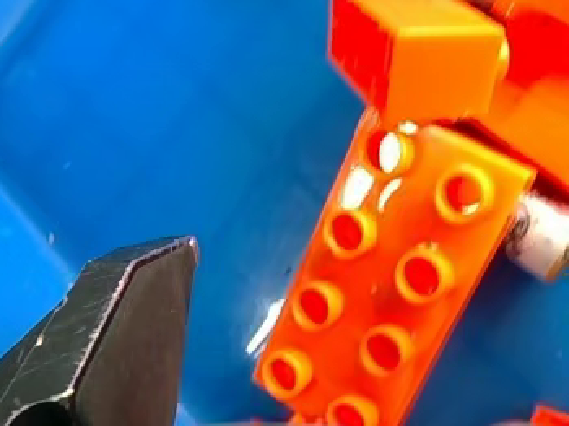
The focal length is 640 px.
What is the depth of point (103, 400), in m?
0.064
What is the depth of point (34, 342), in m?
0.066
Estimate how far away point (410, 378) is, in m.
0.116
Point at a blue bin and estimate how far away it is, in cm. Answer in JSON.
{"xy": [85, 69], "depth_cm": 17.6}
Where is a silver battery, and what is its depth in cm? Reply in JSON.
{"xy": [551, 230], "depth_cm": 11.6}
